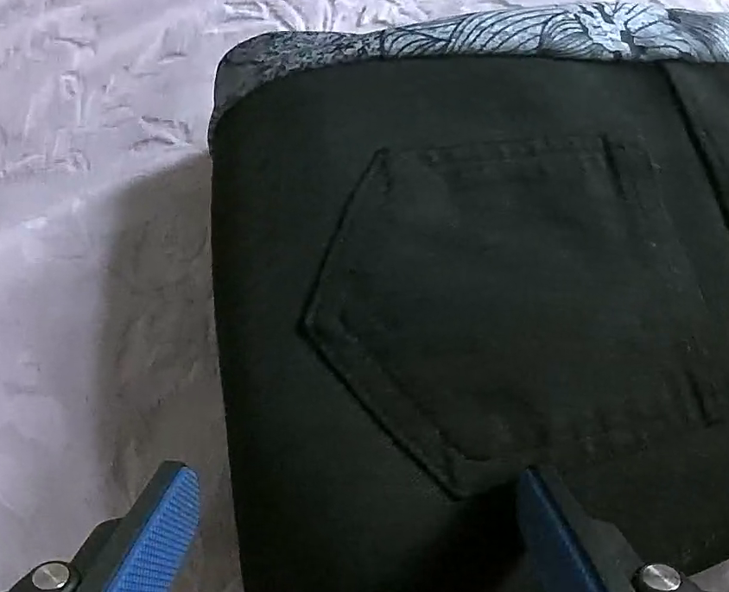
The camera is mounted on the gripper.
I need the actual distance from the folded black pants at (551, 344) to the spot at pixel (483, 430), not the on-screen one. Measure in centimeters. Just the number. 2.9
Which of the two, the spot at pixel (119, 209) or the spot at pixel (569, 177), is further from the camera? spot at pixel (119, 209)
Need the closer of the spot at pixel (275, 568) and the lilac blanket at (7, 189) to the camera. spot at pixel (275, 568)
